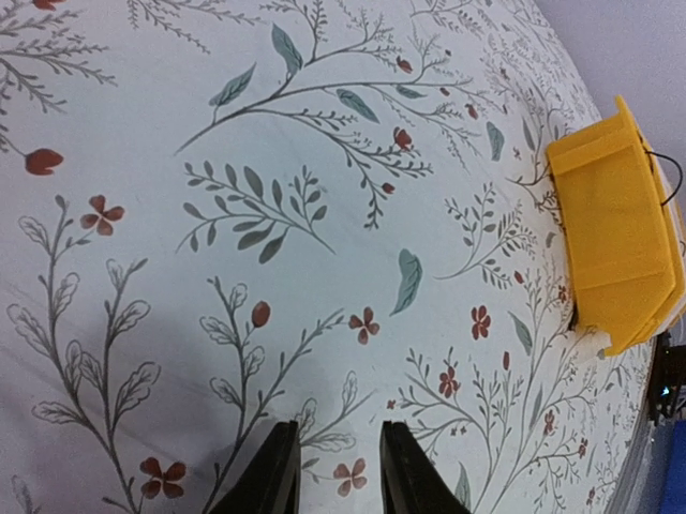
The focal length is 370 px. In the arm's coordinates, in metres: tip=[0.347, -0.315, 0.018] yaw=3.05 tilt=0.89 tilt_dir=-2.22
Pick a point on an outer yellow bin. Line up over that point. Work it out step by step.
Outer yellow bin: at (623, 246)
Spot straight below the gripper: (311, 426)
Offset right in the image ≈ 0.205 m
Offset up in the image ≈ 0.079 m
Image right, in the arm's axes = (cos(yaw), sin(yaw)) = (cos(3.05), sin(3.05)) = (-0.996, 0.091)
Image up, in the arm's axes = (-sin(yaw), cos(yaw)) = (-0.091, -0.996)
Move = offset right * image right + offset up * image up = 0.205 * (-0.996, 0.091) + 0.079 * (-0.091, -0.996) = (-0.211, -0.060) m
New position = tip + move = (0.347, -0.315) + (-0.211, -0.060) = (0.136, -0.375) m
Distance to move = sqrt((-0.211)^2 + (-0.060)^2) = 0.219 m
Already lined up (within 0.02 m)? 0.219 >= 0.02, so no
